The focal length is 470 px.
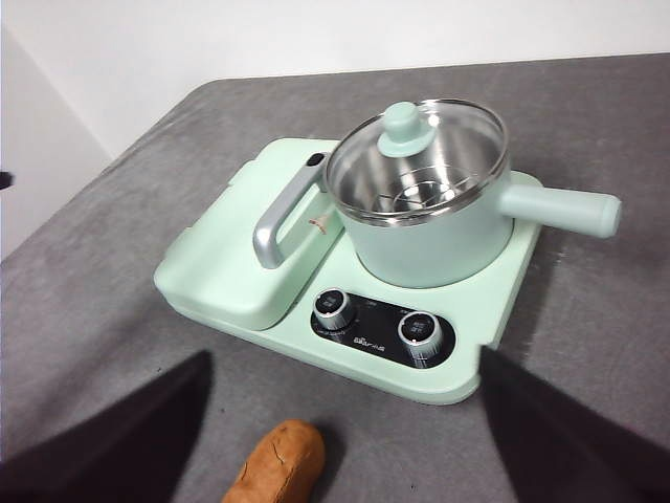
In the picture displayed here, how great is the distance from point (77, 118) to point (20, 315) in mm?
935

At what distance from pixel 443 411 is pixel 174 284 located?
287 mm

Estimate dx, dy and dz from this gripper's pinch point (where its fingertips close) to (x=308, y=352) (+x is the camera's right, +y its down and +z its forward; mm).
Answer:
(-32, 60, 290)

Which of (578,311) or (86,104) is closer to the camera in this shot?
(578,311)

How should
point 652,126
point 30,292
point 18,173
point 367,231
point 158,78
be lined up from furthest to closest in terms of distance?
point 18,173 → point 158,78 → point 30,292 → point 652,126 → point 367,231

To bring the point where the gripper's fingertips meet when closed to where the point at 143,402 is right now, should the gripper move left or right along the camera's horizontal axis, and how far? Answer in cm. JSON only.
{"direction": "left", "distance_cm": 4.0}

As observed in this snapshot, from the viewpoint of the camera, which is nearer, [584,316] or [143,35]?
[584,316]

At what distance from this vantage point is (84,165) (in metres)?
1.43

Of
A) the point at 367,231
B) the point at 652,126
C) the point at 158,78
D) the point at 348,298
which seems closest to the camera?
the point at 367,231

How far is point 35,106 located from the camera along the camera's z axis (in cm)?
129.1

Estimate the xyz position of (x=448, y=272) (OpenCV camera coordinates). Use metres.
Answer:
(0.089, 0.019, 0.398)

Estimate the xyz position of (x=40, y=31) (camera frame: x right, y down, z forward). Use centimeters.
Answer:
(-78.0, -56.1, 121.2)

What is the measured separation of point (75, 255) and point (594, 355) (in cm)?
72.0

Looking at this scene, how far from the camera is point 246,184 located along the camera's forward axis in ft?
1.84

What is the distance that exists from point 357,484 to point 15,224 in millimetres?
1296

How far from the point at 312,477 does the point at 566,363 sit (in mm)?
225

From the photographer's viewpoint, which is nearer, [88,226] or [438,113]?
[438,113]

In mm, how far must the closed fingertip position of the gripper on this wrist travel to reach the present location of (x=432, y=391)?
250

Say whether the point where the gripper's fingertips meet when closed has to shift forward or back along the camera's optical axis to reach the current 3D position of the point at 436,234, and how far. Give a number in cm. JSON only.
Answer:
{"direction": "forward", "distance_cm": 24.2}

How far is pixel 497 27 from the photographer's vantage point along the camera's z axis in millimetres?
705

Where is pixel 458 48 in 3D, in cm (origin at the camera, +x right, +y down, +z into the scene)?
(18.3, -32.2, 75.8)

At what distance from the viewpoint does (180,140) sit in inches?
35.87

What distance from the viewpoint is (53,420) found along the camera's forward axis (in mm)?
521

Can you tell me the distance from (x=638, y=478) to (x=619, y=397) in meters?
0.34

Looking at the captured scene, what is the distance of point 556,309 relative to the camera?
42.3cm

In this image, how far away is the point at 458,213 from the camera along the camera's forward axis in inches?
14.00

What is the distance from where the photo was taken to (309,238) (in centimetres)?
46.3
